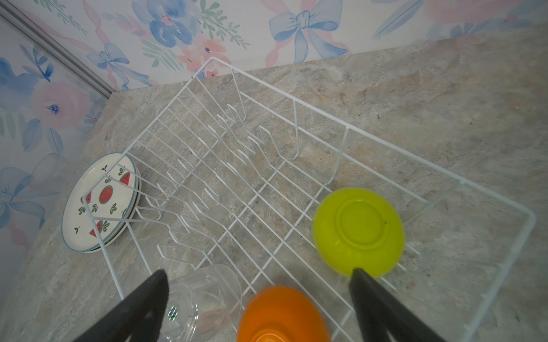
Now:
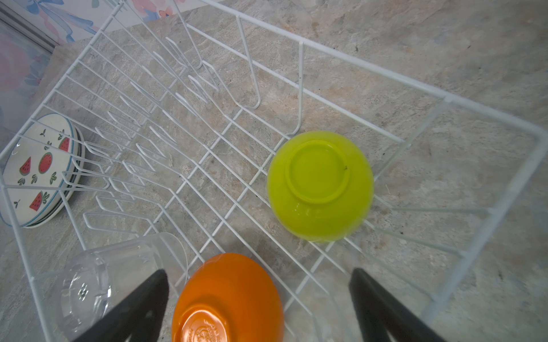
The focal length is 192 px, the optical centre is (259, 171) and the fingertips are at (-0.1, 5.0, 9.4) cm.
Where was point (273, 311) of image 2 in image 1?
[323, 338]
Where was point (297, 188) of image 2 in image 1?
[346, 236]
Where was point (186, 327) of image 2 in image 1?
out of view
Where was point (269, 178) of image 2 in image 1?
[315, 223]
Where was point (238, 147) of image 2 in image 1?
[281, 191]
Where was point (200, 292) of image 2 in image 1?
[267, 319]
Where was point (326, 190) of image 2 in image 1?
[370, 239]
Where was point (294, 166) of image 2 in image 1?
[343, 217]
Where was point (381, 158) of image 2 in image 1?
[405, 209]
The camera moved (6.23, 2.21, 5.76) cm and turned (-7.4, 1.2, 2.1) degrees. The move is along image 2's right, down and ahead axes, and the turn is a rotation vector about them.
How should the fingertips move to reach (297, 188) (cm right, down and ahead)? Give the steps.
Same point in image 1: (346, 236)
Lens distortion: small
With the camera's turn undone = (346, 236) rotated by (7.4, -1.2, -2.1) degrees = (340, 206)
Parallax in x = 340 - 297 = 43 px
Pixels from centre = 340 - 259 = 81 px
Depth = (focal length · move right - pixels from centre · move ahead) / parallax = (192 · 6.23 - 81 · 5.76) / 43 = (1196.16 - 466.56) / 43 = 729.6 / 43 = 17.0 cm
Right of the camera = (x - centre x) · depth / focal length = (297 - 259) · 17.0 / 192 = 3.4 cm
Down from the camera = (y - centre y) · depth / focal length = (188 - 171) · 17.0 / 192 = 1.5 cm
Offset = (right, down, depth) - fingertips = (3.4, 1.5, 17.0) - (-0.1, 5.0, 9.4) = (3.5, -3.5, 7.6) cm
Is that point where the fingertips would close? no
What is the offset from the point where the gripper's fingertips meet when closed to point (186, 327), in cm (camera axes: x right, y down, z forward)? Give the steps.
Same point in image 1: out of view, so can't triangulate
Depth ≈ 16.6 cm
Right of the camera ≈ -6.2 cm
Down from the camera ≈ 12.7 cm
Offset = (right, down, depth) - fingertips = (-6.2, 12.7, 16.6) - (-0.1, 5.0, 9.4) = (-6.1, 7.7, 7.2) cm
Is that point where the fingertips would close? no
